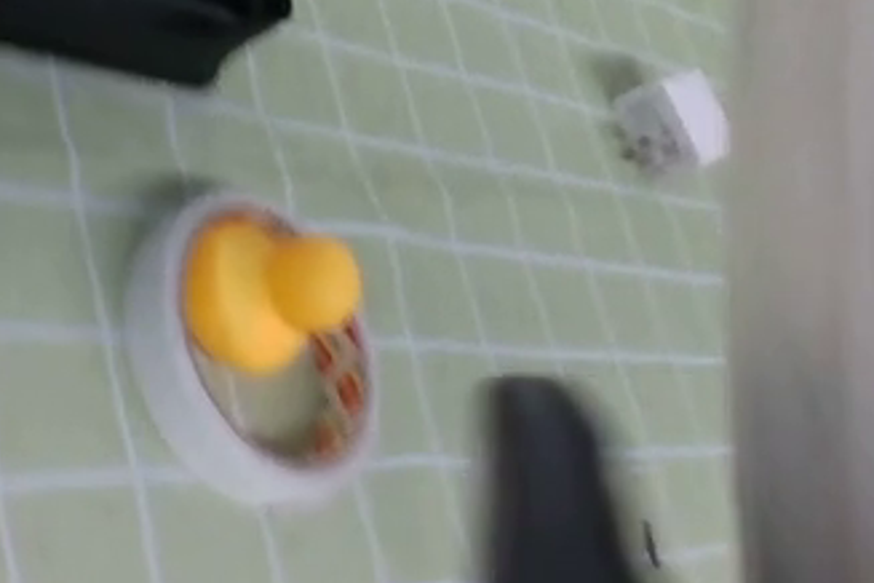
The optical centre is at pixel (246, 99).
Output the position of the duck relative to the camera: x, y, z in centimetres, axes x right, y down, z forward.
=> (0.5, 5.5, 46.7)
